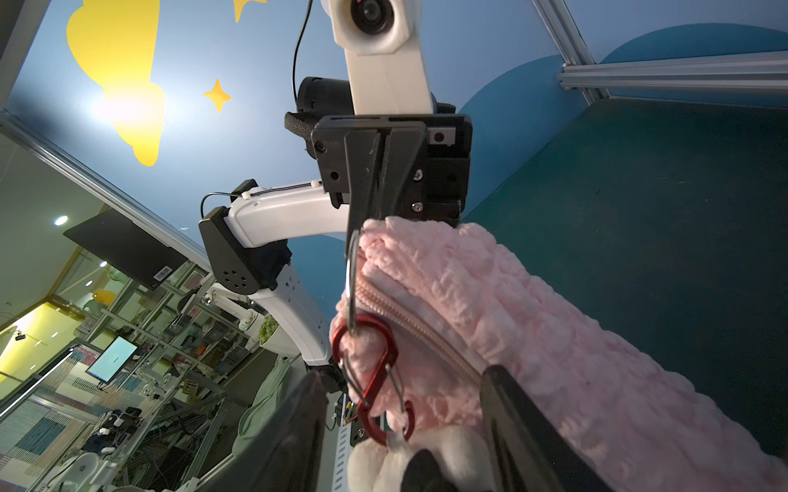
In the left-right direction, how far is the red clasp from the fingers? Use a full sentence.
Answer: The sideways correction needed to align the end effector with the red clasp is 11 mm to the left.
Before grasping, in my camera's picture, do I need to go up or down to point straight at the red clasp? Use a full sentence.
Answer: To face the red clasp head-on, the arm should shift in its camera frame up.
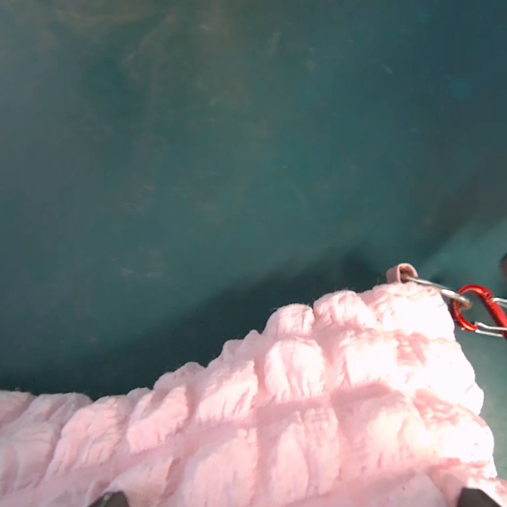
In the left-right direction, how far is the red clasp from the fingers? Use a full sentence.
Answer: The sideways correction needed to align the end effector with the red clasp is 112 mm to the right.
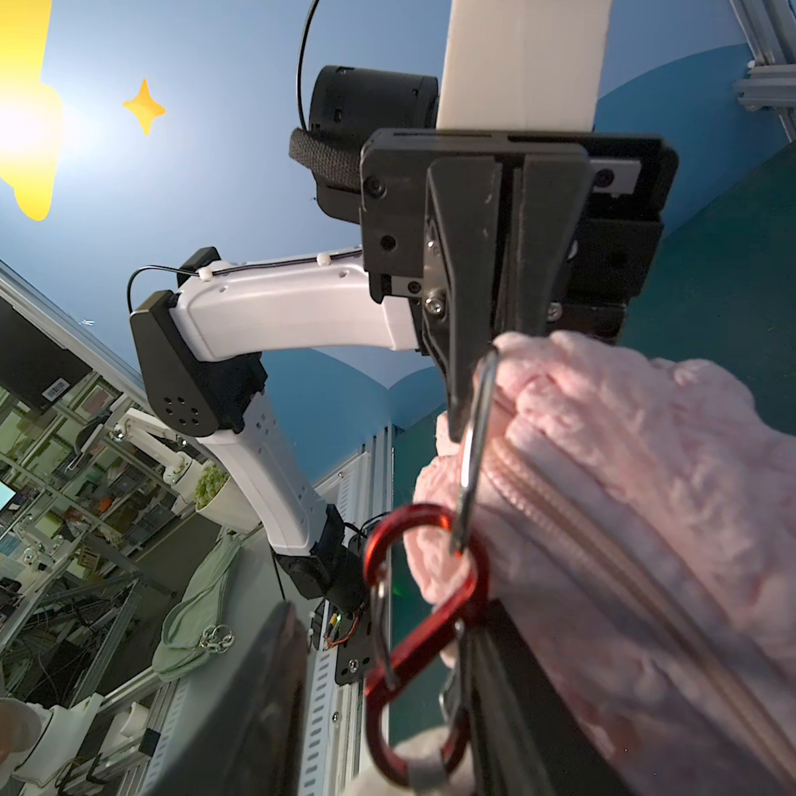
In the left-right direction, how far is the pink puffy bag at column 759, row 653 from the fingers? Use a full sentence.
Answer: The sideways correction needed to align the end effector with the pink puffy bag is 67 mm to the right.
